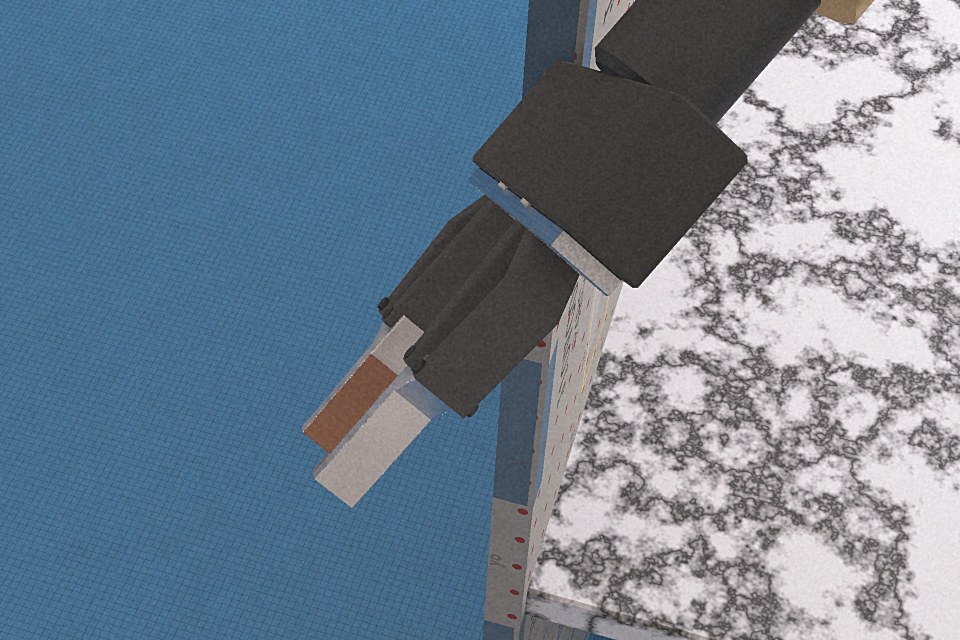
what depth is the spot at 777,65 at 1105 mm
How far back from the lens is the spot at 599,30? 561 mm
Distance between the spot at 507,4 and the spot at 306,360 please 748 mm
Please tell me whether the spot at 327,435 or the spot at 198,361 is farther from the camera. the spot at 198,361
how far away is the spot at 306,360 from the camera in this shot 2039 mm
Tell me the distance from the camera to the spot at 930,619. 841 mm
Find the depth of the spot at 507,4. 2480 mm
